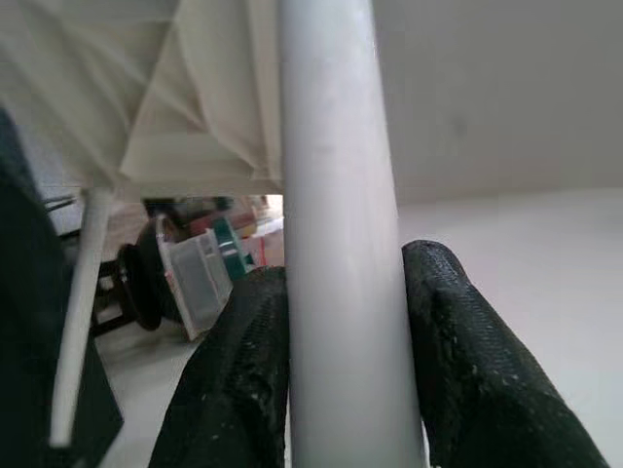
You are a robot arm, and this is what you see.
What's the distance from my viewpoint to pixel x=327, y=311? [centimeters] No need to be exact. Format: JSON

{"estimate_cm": 7}

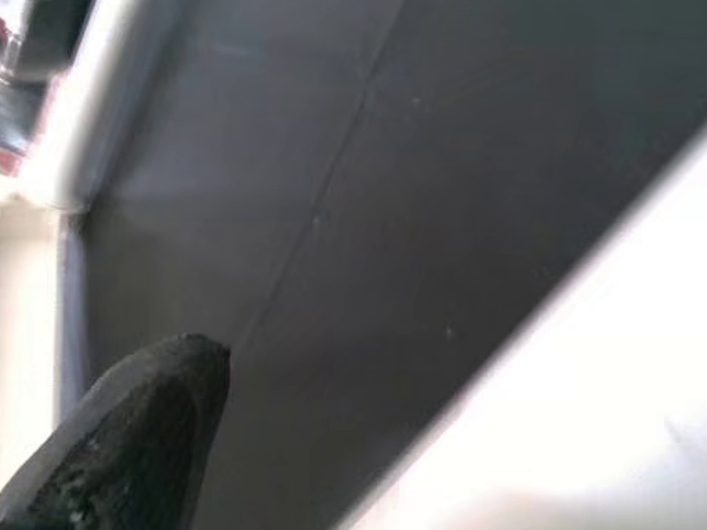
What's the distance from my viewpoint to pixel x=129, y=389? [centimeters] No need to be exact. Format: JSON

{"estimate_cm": 7}

